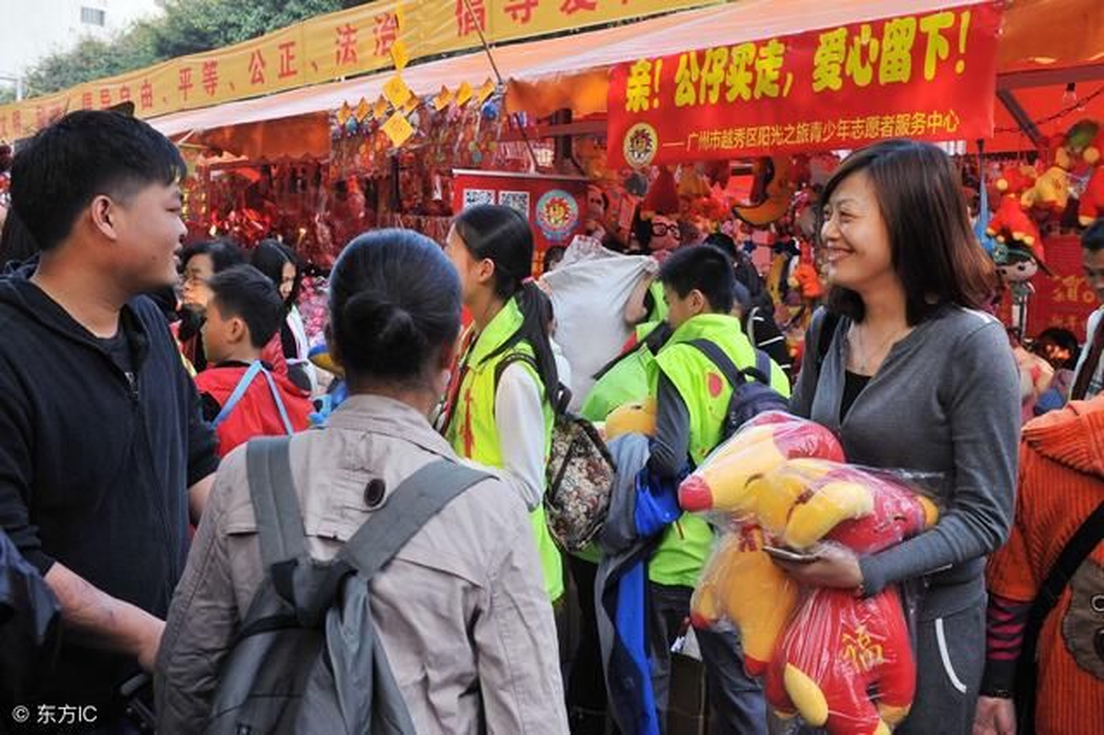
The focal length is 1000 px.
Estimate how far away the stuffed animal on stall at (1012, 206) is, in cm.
450.4
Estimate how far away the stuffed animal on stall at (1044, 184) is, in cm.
437.9
